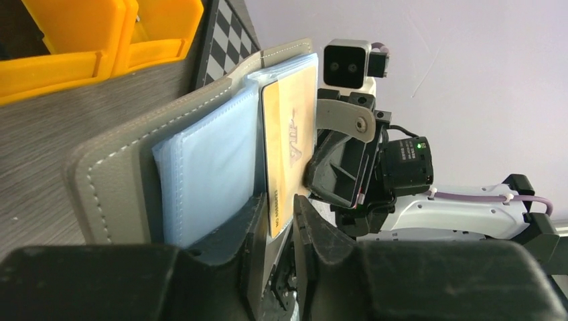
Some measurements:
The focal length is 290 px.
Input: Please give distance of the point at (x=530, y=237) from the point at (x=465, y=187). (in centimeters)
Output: Around 9.0 centimeters.
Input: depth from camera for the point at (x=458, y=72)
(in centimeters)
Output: Close to 63.2 centimeters.
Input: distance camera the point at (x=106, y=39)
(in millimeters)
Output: That's 221 millimeters.
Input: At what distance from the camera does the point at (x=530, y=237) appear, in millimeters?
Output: Approximately 356 millimeters.
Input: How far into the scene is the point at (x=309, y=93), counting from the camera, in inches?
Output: The camera is 6.3 inches from the point at (x=309, y=93).
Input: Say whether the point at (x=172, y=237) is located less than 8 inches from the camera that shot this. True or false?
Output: True
